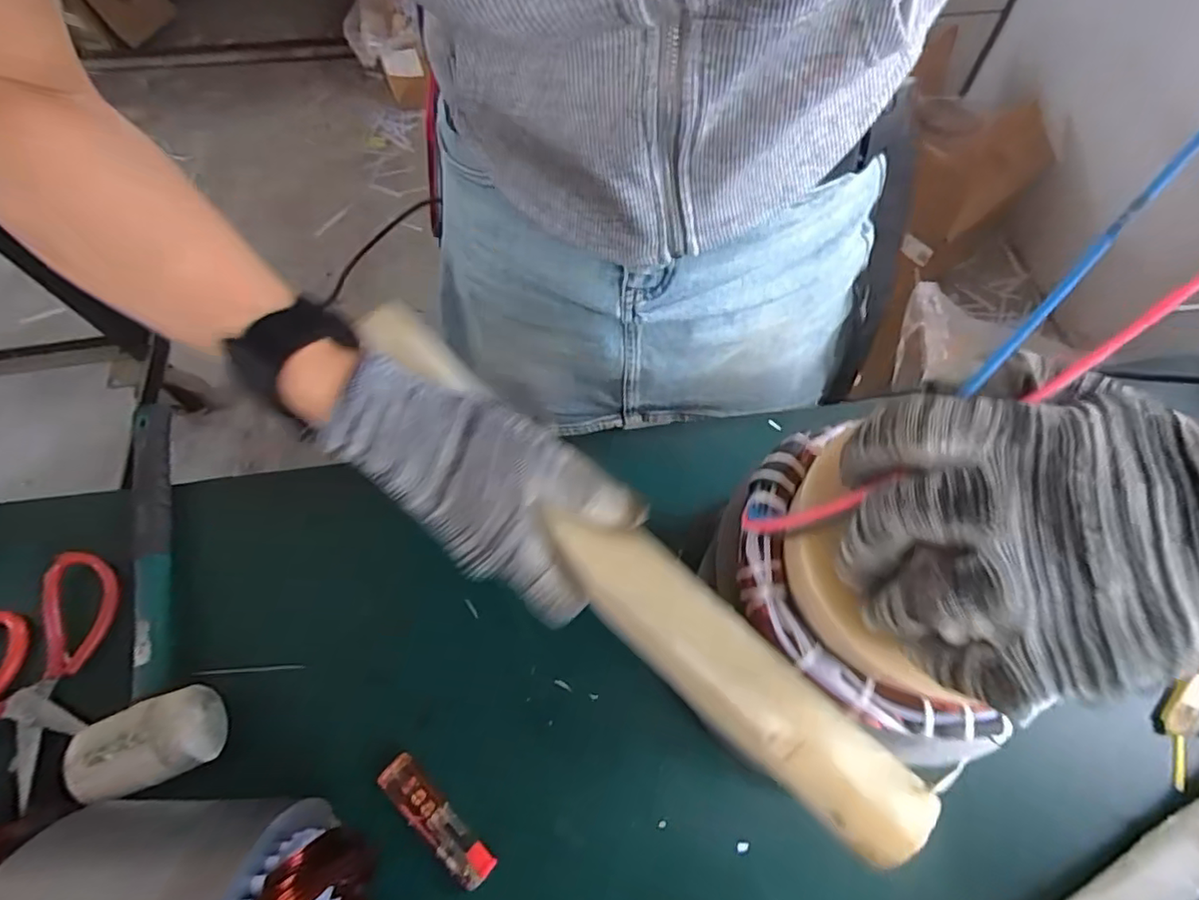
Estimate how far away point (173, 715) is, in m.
0.38
